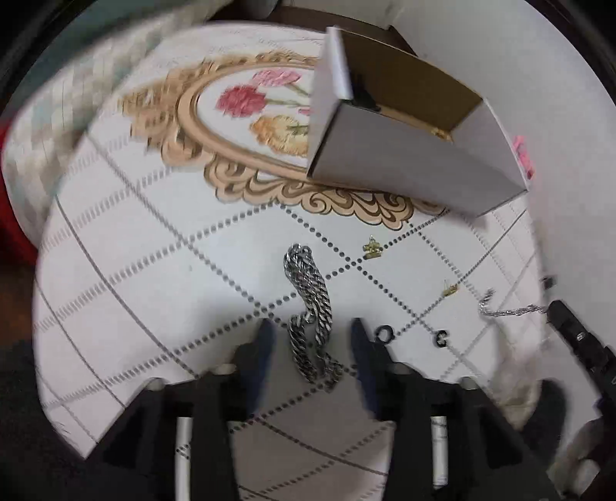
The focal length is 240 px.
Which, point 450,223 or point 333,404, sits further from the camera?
point 450,223

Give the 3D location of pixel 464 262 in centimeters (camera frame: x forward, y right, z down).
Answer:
(17.9, 13.7, 0.1)

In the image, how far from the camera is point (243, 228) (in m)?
0.140

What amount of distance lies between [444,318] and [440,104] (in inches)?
8.54

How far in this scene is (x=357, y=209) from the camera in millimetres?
162

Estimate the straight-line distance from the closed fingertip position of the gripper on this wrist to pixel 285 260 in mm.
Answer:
40

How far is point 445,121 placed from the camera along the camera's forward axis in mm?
205

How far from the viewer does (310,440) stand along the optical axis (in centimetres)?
11.9

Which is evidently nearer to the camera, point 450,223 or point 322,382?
point 322,382

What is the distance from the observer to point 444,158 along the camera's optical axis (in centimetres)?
12.1

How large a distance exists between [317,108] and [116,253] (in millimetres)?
167

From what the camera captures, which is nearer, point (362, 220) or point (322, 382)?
point (322, 382)

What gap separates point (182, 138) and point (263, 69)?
4.72 inches

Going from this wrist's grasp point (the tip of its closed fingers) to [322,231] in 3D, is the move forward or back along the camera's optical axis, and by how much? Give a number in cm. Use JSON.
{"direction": "forward", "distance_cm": 2.1}

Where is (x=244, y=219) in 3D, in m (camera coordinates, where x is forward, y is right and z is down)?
(0.142, -0.041, -0.026)

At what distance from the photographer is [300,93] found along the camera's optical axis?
0.180 metres

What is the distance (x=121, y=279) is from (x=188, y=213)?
0.063 meters

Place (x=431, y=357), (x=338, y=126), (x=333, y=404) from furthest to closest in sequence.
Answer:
(x=431, y=357)
(x=333, y=404)
(x=338, y=126)

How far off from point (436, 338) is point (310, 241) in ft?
0.392

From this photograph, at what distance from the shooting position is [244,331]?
0.127m

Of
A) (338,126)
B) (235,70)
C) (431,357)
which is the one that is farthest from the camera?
(235,70)

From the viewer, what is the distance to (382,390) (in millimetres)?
66

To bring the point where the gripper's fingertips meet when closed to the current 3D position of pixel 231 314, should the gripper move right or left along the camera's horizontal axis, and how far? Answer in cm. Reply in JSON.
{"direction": "left", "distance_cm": 4.5}

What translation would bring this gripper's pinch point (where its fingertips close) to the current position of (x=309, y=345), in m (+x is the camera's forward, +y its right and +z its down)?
(0.003, 0.000, 0.014)

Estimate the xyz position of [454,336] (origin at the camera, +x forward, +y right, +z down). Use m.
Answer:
(0.160, 0.117, 0.061)

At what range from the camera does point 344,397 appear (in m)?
0.131

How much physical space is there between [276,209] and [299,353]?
90mm
